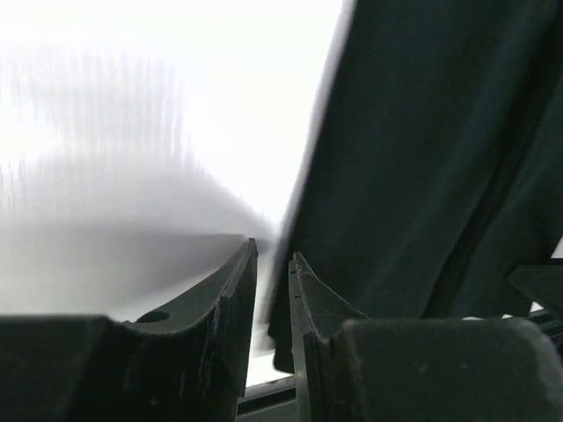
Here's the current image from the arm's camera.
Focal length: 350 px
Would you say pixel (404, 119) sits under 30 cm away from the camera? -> Yes
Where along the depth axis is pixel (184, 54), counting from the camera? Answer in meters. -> Roughly 0.115 m
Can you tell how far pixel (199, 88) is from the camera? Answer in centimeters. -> Roughly 12.1 cm
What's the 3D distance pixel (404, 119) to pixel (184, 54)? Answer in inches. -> Roughly 3.9 in
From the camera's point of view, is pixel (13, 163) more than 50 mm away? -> Yes
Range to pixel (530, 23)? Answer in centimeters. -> Roughly 16.8 cm
